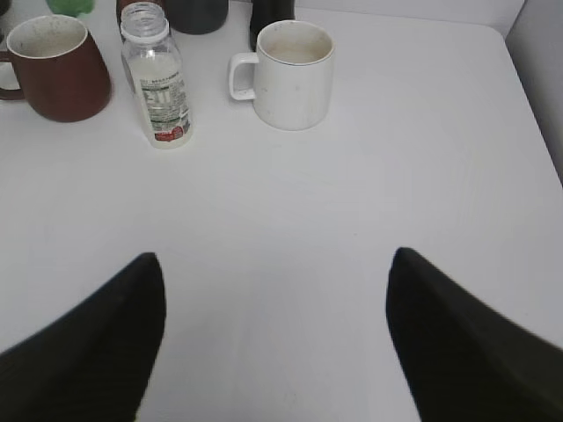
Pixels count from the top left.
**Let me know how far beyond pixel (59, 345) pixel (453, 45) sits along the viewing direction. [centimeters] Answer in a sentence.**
Depth-wise, pixel (453, 45) exceeds pixel (59, 345) by 52.0 centimetres.

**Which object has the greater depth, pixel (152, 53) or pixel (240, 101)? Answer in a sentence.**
Comparing pixel (240, 101) and pixel (152, 53), the more distant object is pixel (240, 101).

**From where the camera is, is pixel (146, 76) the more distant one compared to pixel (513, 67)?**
No.

